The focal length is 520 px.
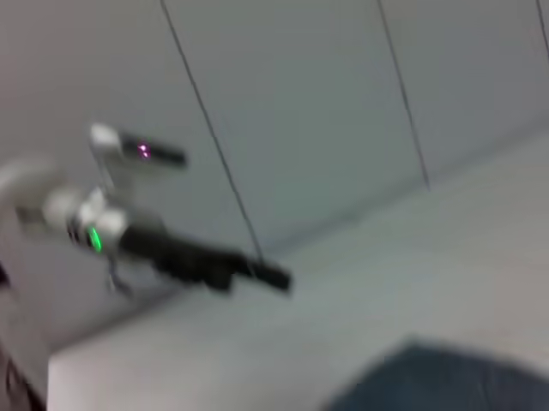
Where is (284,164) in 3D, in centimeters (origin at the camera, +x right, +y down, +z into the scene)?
(0.8, -7.6, 94.0)

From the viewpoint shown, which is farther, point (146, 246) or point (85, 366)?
point (85, 366)

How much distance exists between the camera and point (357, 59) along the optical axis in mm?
956

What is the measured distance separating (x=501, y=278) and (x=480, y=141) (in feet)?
1.870

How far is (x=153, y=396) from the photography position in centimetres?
61.6

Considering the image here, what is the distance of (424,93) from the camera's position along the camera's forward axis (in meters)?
1.025

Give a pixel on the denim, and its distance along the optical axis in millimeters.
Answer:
[445,377], 468 millimeters

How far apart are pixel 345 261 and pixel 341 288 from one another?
9.4cm

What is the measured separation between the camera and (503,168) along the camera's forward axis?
0.984 metres

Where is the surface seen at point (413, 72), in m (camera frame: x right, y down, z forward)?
(0.257, -0.259, 1.006)

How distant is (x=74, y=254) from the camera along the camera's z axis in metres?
0.836

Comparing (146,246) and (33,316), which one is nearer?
(146,246)

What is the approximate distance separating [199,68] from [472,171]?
1.853 ft

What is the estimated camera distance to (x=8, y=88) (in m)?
0.759

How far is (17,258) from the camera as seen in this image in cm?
80.9

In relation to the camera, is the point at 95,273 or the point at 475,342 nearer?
the point at 475,342

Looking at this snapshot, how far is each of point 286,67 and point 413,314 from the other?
50.3 centimetres

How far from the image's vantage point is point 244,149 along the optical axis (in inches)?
35.63
